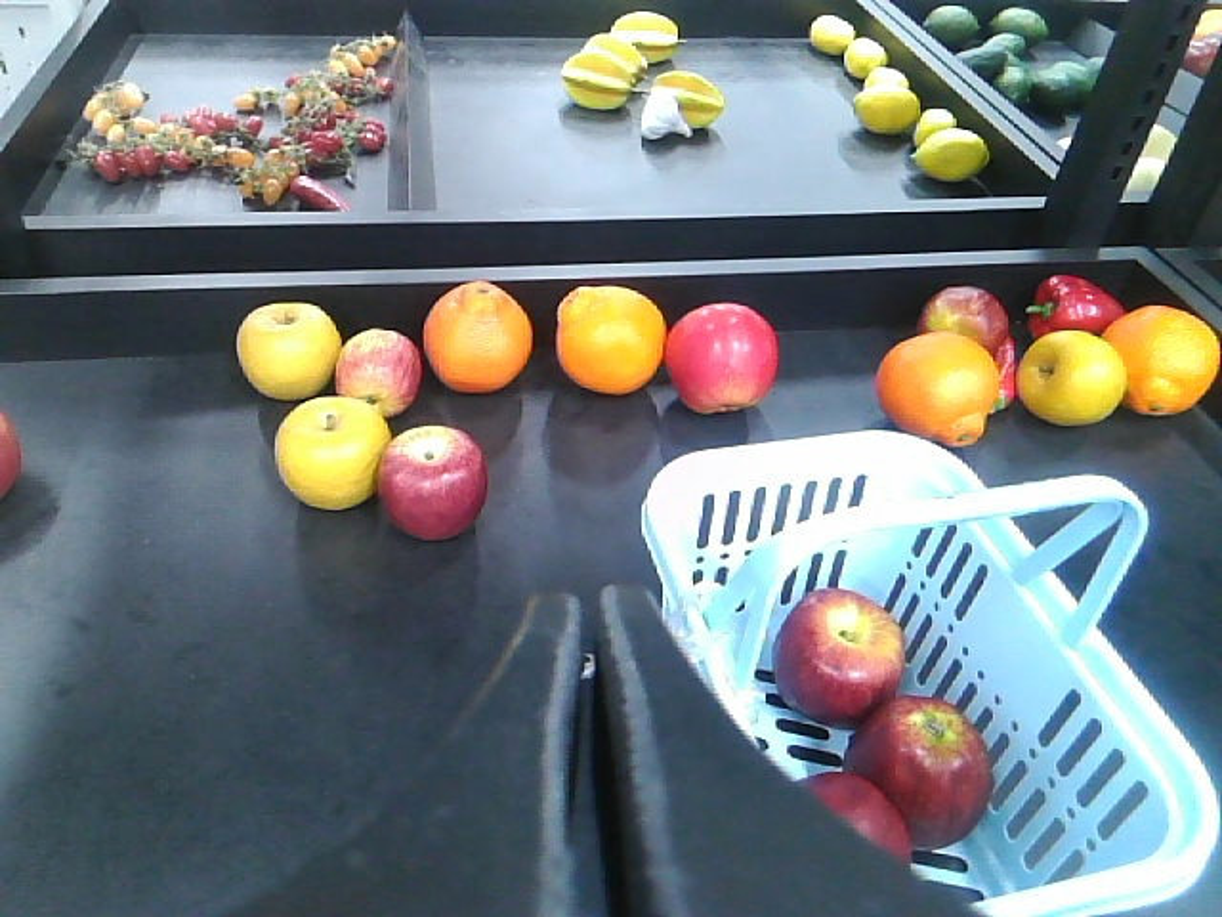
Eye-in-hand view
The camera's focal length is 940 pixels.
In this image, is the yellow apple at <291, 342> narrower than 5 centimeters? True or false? False.
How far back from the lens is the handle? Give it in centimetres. 42.8
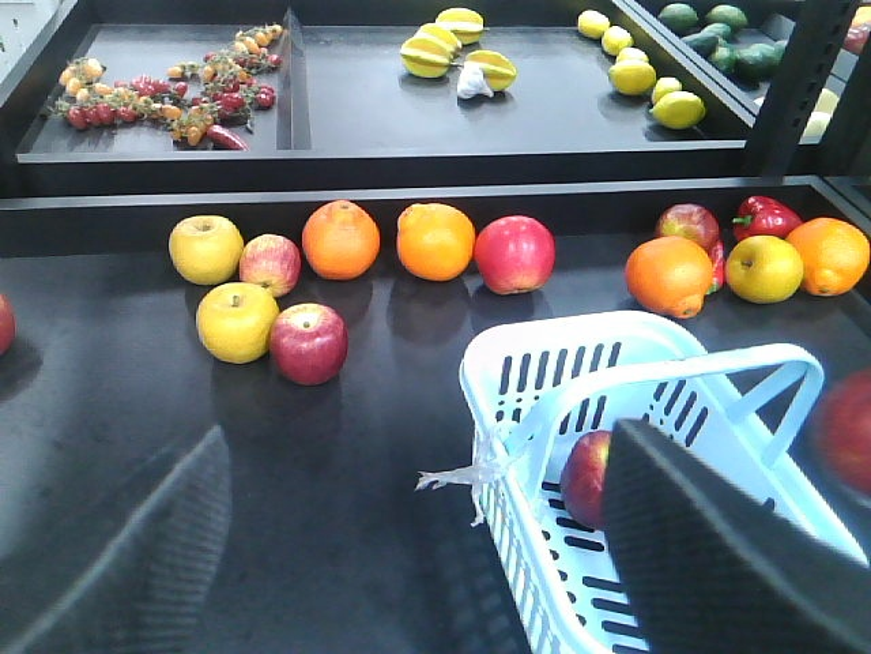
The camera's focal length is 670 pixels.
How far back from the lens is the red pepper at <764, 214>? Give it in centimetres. 86.0
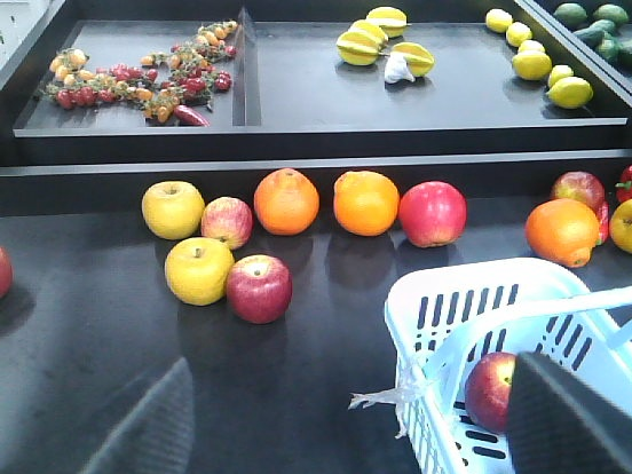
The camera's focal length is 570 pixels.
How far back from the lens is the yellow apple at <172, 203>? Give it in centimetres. 74.4
